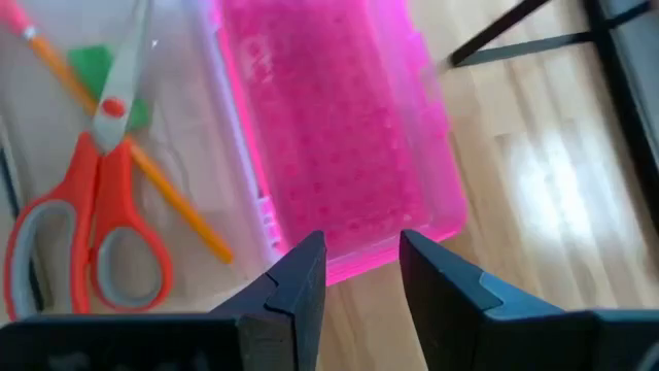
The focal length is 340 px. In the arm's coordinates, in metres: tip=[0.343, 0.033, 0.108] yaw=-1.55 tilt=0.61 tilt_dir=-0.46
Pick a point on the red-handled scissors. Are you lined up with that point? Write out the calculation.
Red-handled scissors: pixel (89, 206)
Going straight down, the gripper lands at: (294, 244)
Gap right in the picture ≈ -0.110 m
Gap up in the picture ≈ 0.017 m
Picture right, in the arm's axes = (cos(yaw), sin(yaw)) = (cos(-1.55), sin(-1.55)) = (0.021, -1.000)
Picture up, in the arm's axes = (-sin(yaw), cos(yaw)) = (1.000, 0.021)
Move = gap right · picture right + gap up · picture up = -0.110 · (0.021, -1.000) + 0.017 · (1.000, 0.021) = (0.015, 0.110) m
Goal = tip + move = (0.343, 0.033) + (0.015, 0.110) = (0.358, 0.143) m
Length of the move = √(0.015² + 0.110²) = 0.111 m
Lined up (within 0.02 m)? 0.111 ≥ 0.02, so no
